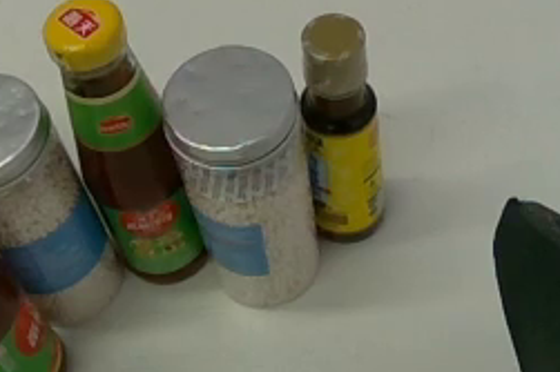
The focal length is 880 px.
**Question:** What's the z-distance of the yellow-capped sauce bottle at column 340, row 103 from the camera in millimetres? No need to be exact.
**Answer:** 395 mm.

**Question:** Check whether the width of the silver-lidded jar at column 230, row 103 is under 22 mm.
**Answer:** No.

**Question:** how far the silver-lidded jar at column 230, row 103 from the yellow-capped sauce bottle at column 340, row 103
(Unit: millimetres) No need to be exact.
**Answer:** 56 mm.

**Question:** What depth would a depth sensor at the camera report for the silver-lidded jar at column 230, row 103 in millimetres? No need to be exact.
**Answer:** 368 mm.

